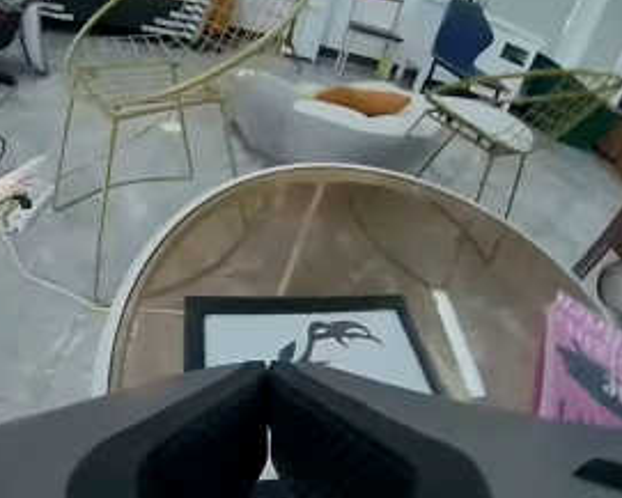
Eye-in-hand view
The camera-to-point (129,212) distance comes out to 92 cm.
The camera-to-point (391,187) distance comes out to 52 cm.
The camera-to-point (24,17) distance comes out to 106 cm.
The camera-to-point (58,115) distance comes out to 114 cm.
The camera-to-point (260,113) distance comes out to 112 cm.
